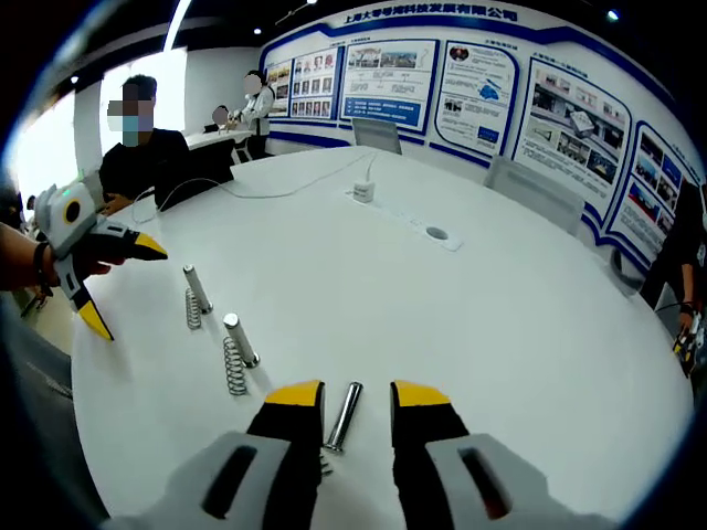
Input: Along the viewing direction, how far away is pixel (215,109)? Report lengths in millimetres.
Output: About 2305 millimetres.
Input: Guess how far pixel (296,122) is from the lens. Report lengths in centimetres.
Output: About 292.2 centimetres.
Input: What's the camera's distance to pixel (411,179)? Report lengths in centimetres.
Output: About 64.9 centimetres.
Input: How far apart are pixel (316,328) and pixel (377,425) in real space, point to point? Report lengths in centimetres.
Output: About 10.5 centimetres.
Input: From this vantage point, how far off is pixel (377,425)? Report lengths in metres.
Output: About 0.148 metres.
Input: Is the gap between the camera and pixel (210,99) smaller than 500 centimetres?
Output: Yes.
